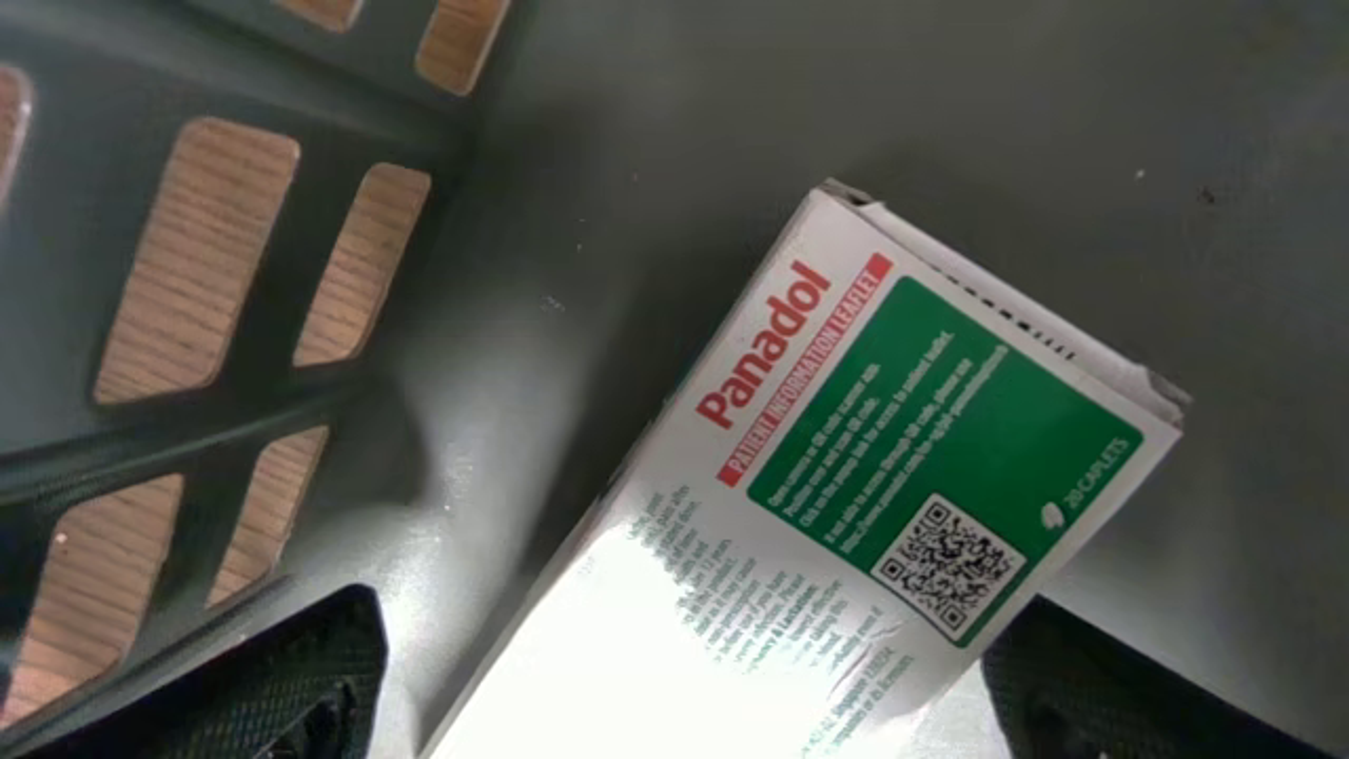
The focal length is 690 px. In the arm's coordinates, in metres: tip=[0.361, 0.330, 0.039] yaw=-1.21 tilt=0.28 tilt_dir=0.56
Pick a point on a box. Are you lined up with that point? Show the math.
Box: at (907, 435)
Going straight down, the gripper lands at: (673, 618)
Error right in the image ≈ 0.030 m
Error up in the image ≈ 0.027 m
Image right, in the arm's axes = (cos(yaw), sin(yaw)) = (cos(-1.21), sin(-1.21)) = (0.353, -0.936)
Image up, in the arm's axes = (-sin(yaw), cos(yaw)) = (0.936, 0.353)
Move = error right × image right + error up × image up = 0.030 × (0.353, -0.936) + 0.027 × (0.936, 0.353) = (0.036, -0.019) m
Target = tip + move = (0.361, 0.330) + (0.036, -0.019) = (0.397, 0.311) m
Distance to move = √(0.036² + (-0.019)²) = 0.041 m
Lined up (within 0.02 m)? 0.041 ≥ 0.02, so no
